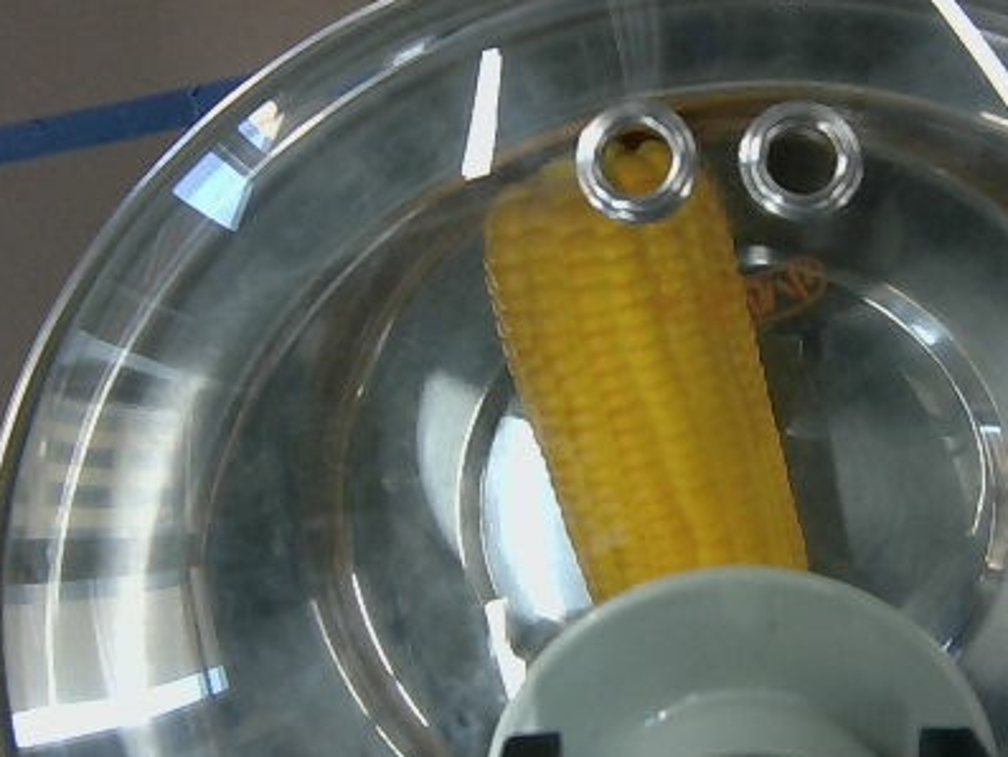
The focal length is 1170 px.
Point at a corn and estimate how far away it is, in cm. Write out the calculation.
Pixel: (625, 323)
Edges: (524, 402), (754, 347)
Span in pixels = sqrt((754 - 524)^2 + (402 - 347)^2) = 236 px
Physical span: about 4.7 cm
Distance from the camera = focal length * physical span / span in pixels = 1170 * 4.7 / 236 = 23.3 cm
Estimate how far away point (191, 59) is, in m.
0.31
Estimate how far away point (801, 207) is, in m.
0.22
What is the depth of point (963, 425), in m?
0.28
